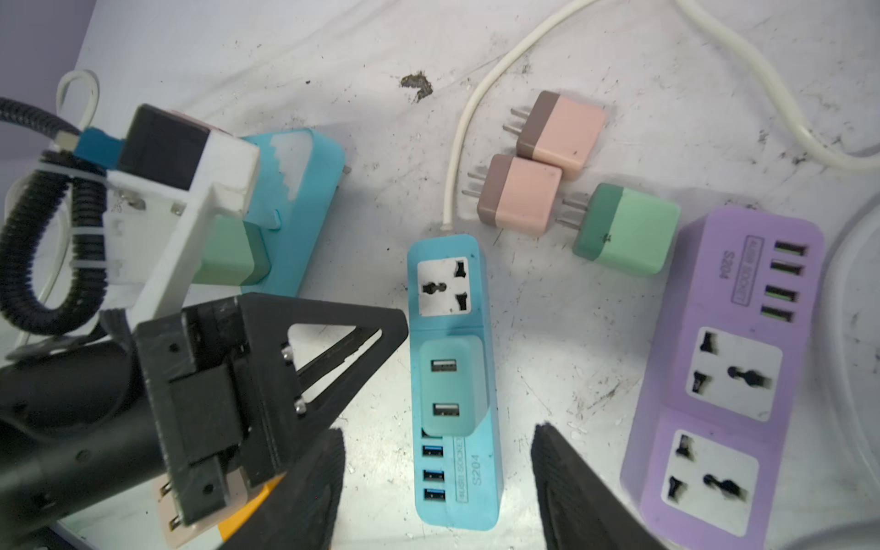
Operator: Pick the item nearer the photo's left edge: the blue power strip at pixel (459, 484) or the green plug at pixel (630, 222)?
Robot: The blue power strip
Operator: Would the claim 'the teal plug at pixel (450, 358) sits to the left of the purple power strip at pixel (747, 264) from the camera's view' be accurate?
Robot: Yes
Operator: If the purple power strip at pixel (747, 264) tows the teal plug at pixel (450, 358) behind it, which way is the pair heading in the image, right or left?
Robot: Right
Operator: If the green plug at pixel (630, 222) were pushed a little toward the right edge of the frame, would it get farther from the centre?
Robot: Yes
